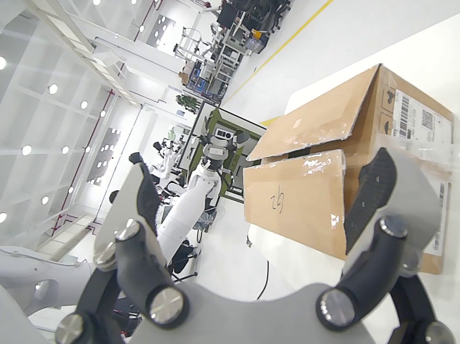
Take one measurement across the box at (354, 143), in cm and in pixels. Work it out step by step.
Physical size ≈ 23.5 cm
Edge pixels: (337, 257), (366, 70)
Apparent size = √((366 − 337)² + (257 − 70)²) = 189 px
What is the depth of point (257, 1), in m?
4.057
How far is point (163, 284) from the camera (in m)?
0.062
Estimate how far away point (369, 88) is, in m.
0.272
